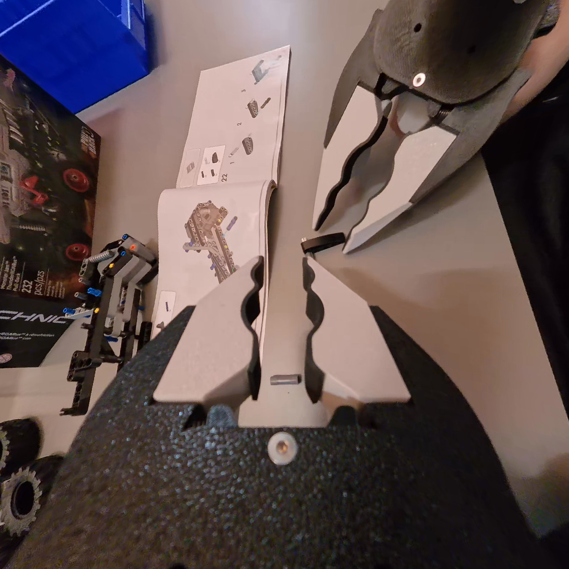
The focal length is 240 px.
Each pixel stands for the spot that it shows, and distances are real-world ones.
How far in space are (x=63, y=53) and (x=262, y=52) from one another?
264mm

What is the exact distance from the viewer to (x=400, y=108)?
0.164 meters

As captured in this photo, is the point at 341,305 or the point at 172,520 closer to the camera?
the point at 172,520

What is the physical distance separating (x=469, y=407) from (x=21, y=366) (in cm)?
40.1

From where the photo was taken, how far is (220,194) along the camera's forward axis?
0.236m

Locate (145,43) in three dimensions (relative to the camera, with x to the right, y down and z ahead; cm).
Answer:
(-20.9, -36.3, 36.0)

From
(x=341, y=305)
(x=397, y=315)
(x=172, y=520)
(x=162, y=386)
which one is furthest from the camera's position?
(x=397, y=315)

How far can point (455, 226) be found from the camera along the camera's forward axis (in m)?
0.196

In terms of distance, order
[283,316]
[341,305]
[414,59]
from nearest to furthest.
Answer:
1. [341,305]
2. [414,59]
3. [283,316]

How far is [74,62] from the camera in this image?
0.327 meters

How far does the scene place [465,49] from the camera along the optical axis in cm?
11.8

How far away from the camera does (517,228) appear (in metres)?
0.193

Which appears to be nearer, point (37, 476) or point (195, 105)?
point (37, 476)

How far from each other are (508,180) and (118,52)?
492mm

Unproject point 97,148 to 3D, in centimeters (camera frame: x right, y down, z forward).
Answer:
(-27.1, -19.7, 34.6)

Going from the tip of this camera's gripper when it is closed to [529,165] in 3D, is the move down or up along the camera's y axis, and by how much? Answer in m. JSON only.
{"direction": "up", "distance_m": 0.086}

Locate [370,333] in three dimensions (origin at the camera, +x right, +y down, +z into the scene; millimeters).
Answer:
(30, 17, 83)

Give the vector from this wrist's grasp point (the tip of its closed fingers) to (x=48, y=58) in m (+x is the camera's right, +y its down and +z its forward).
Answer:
(-0.313, -0.285, 0.164)

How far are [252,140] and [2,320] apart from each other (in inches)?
12.13

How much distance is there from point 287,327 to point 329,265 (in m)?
0.068

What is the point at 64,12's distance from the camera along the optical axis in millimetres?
280

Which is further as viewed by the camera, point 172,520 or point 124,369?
point 124,369

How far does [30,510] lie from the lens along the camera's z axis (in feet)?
0.732

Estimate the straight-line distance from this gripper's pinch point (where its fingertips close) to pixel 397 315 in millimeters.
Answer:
106

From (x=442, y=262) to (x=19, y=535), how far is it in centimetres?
42.7

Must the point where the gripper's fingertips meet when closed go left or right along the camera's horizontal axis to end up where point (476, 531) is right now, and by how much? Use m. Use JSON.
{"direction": "right", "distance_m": 0.032}

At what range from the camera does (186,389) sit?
6.5cm
